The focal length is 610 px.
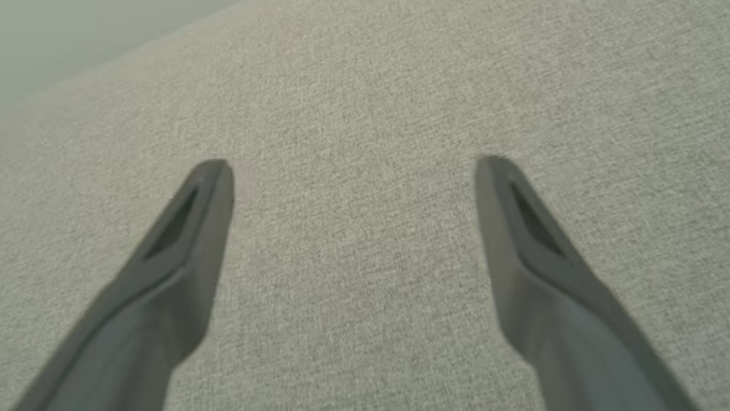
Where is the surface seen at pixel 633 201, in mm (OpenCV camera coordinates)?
(94, -2, 222)

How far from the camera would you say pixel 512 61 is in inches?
11.30

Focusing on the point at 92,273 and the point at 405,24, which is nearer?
the point at 92,273

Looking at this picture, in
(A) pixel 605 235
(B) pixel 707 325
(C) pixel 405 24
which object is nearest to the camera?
(B) pixel 707 325

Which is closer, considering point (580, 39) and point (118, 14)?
point (580, 39)

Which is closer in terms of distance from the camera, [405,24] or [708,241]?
[708,241]

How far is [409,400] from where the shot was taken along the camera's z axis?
21.2cm

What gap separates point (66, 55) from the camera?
911 mm

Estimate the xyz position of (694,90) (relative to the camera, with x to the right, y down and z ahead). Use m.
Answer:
(0.128, -0.045, 0.241)

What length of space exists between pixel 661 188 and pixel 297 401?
0.488 feet

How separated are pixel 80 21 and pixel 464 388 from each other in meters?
0.874

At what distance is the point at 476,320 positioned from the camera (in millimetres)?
219

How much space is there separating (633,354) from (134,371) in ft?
0.189

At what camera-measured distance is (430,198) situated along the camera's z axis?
255 millimetres

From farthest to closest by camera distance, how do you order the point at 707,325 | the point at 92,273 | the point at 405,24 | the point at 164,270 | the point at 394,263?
1. the point at 405,24
2. the point at 92,273
3. the point at 394,263
4. the point at 707,325
5. the point at 164,270

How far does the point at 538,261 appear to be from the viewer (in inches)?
3.42

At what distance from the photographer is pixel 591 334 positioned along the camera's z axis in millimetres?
78

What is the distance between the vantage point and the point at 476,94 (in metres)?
0.281

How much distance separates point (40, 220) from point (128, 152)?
6.5 cm

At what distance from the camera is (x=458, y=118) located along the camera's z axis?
0.904 ft

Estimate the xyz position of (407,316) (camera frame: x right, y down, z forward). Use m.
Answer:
(0.015, 0.039, 0.228)

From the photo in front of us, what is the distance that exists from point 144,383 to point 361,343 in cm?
16.0
